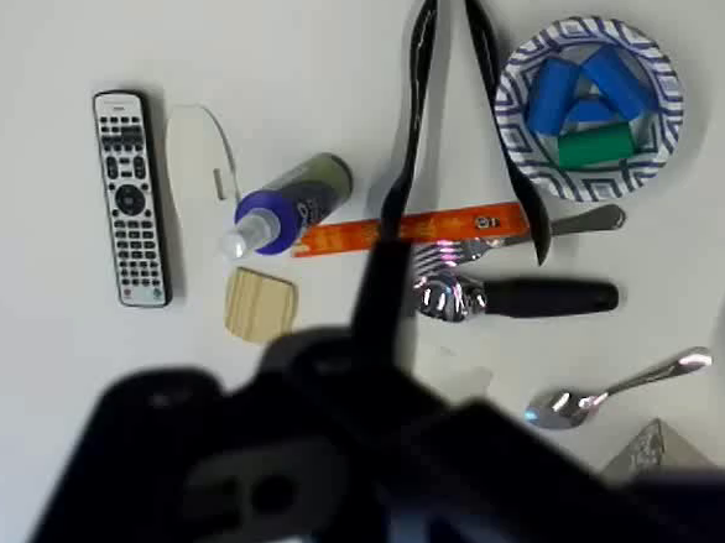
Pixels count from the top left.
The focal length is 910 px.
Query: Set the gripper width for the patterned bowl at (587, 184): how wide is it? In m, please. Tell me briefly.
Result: The span of the patterned bowl at (587, 184) from edge to edge is 0.149 m.
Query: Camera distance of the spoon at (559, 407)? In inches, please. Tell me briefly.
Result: The spoon at (559, 407) sits 32.2 in from the camera.
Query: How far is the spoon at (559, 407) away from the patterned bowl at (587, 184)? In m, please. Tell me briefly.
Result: From the spoon at (559, 407) to the patterned bowl at (587, 184) it is 0.213 m.
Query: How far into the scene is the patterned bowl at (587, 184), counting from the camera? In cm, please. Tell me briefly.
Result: In camera coordinates, the patterned bowl at (587, 184) has a depth of 75.3 cm.
